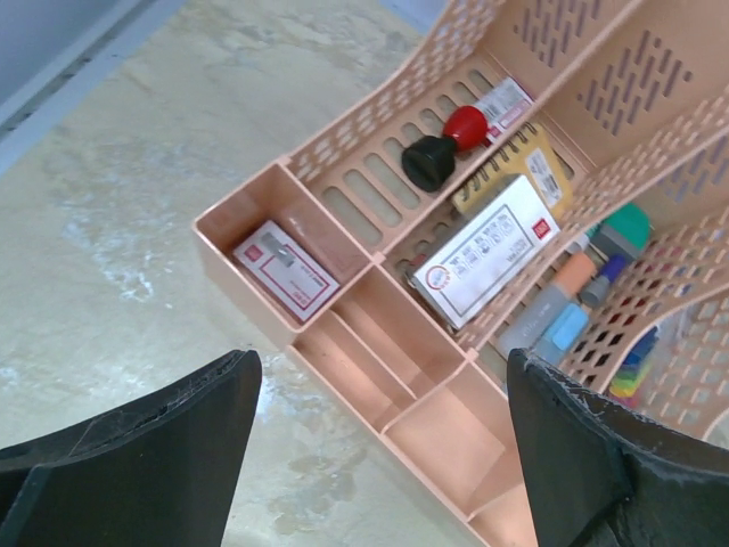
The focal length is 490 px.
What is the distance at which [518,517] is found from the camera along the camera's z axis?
351 mm

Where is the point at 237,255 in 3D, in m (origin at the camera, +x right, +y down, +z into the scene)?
(-0.085, -0.012, 0.342)

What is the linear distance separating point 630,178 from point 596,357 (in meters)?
0.128

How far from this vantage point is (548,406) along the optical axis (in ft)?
0.339

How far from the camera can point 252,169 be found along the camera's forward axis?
1.248 feet

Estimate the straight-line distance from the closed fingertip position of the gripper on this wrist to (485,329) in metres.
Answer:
0.169

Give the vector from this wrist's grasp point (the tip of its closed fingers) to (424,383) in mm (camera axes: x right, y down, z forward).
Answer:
(34, 45, 168)

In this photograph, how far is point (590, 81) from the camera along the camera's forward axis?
1.265 ft

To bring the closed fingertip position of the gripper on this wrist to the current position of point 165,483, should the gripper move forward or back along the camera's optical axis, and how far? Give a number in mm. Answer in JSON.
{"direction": "back", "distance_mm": 56}

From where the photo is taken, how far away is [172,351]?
33.3cm

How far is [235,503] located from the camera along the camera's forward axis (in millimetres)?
317

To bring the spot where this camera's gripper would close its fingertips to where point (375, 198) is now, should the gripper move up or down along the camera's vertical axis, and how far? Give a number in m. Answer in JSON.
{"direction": "up", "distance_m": 0.086}

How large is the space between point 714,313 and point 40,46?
586 mm

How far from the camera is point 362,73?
42.7 centimetres

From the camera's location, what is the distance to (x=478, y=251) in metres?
0.344

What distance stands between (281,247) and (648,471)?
1.012ft

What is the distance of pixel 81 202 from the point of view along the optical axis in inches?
13.63

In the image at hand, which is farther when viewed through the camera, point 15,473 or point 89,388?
point 89,388

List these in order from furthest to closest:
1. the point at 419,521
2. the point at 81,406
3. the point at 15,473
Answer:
the point at 419,521 > the point at 81,406 > the point at 15,473

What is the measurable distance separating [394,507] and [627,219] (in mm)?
313

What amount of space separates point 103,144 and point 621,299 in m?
0.409

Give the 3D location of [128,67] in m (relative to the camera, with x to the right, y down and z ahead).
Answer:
(-0.175, -0.153, 0.380)

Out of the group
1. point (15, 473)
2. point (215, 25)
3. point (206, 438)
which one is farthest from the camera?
point (215, 25)

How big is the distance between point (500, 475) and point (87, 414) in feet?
0.864

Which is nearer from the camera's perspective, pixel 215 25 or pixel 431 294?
pixel 431 294

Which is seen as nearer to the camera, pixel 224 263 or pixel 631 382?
pixel 224 263

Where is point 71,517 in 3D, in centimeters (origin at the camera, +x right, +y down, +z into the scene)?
(-3.8, 3.2, 6.7)
